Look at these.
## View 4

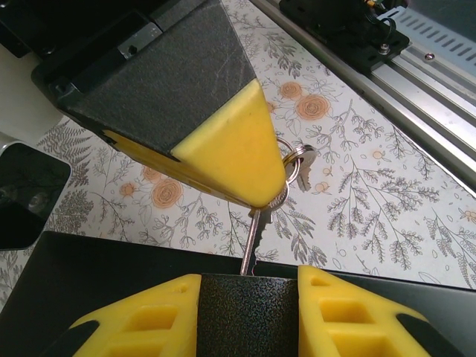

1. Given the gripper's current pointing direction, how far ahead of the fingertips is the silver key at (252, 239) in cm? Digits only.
1.1
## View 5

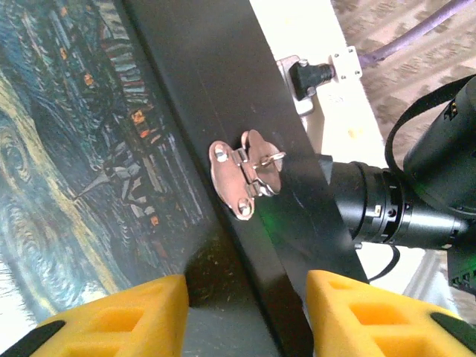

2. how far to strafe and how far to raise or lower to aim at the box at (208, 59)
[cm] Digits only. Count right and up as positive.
-1.2, 6.6
